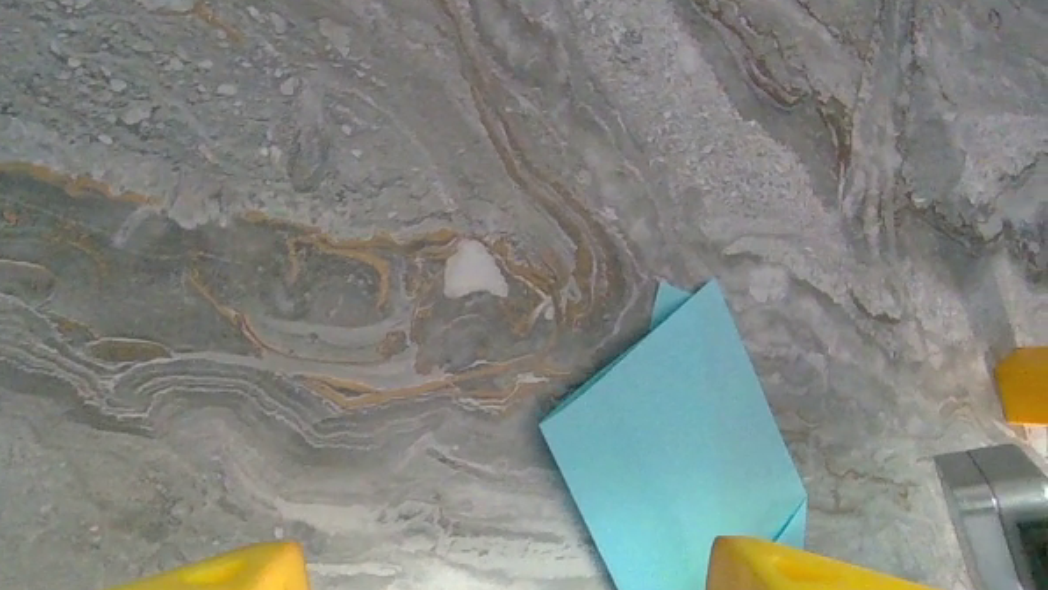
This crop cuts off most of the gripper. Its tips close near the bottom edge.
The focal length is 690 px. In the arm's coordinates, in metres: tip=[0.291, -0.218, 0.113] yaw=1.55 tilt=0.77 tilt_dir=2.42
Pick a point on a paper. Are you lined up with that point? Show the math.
Paper: pixel (667, 448)
Where the gripper would land, going straight down: (303, 493)
Gap right in the picture ≈ 0.128 m
Gap up in the picture ≈ 0.006 m
Picture right, in the arm's axes = (cos(yaw), sin(yaw)) = (cos(1.55), sin(1.55)) = (0.021, 1.000)
Picture up, in the arm's axes = (-sin(yaw), cos(yaw)) = (-1.000, 0.021)
Move = gap right * picture right + gap up * picture up = 0.128 * (0.021, 1.000) + 0.006 * (-1.000, 0.021) = (-0.003, 0.128) m
New position = tip + move = (0.291, -0.218) + (-0.003, 0.128) = (0.288, -0.090) m
Distance to move = sqrt((-0.003)^2 + 0.128^2) = 0.128 m
Lined up (within 0.02 m)? 0.128 >= 0.02, so no
